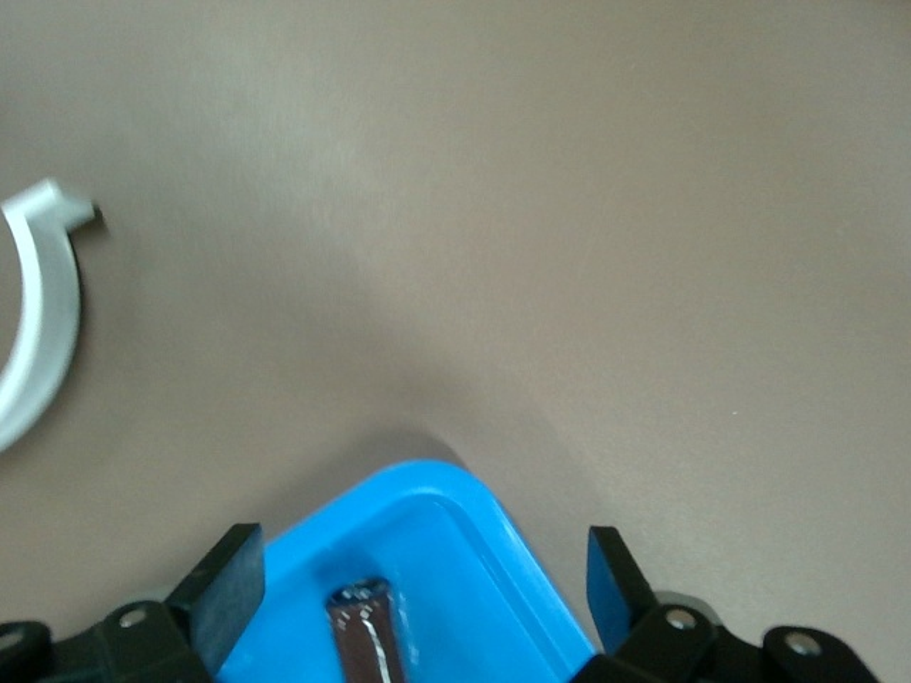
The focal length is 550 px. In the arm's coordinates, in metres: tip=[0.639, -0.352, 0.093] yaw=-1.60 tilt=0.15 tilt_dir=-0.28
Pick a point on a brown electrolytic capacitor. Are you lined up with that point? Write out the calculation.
Brown electrolytic capacitor: pixel (359, 608)
Where the gripper would land: (430, 502)
Error right in the image ≈ -0.030 m
Error up in the image ≈ -0.042 m
Image right, in the arm's axes = (cos(yaw), sin(yaw)) = (cos(-1.60), sin(-1.60)) = (-0.029, -1.000)
Image up, in the arm's axes = (-sin(yaw), cos(yaw)) = (1.000, -0.029)
Move = error right * image right + error up * image up = -0.030 * (-0.029, -1.000) + (-0.042) * (1.000, -0.029) = (-0.041, 0.031) m
Target = tip + move = (0.639, -0.352) + (-0.041, 0.031) = (0.598, -0.321) m
Length of the move = sqrt((-0.041)^2 + 0.031^2) = 0.051 m
Lined up (within 0.02 m)? 0.051 >= 0.02, so no
